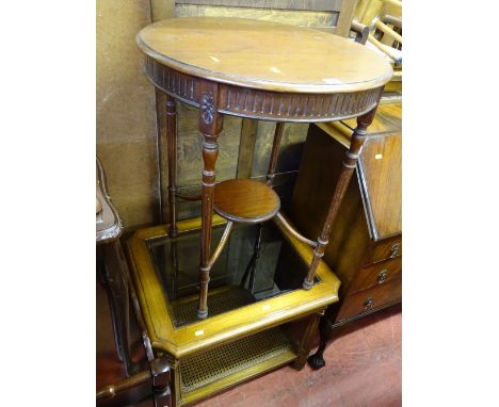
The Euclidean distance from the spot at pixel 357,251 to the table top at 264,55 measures 31.9 in.
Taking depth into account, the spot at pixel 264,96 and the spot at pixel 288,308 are 33.0 in apart.
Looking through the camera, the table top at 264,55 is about 42.7 in away.
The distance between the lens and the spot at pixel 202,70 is 37.7 in.
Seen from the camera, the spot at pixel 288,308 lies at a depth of 60.4 in.
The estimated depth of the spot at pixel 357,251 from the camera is 61.9 in.
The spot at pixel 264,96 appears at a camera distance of 38.1 in.
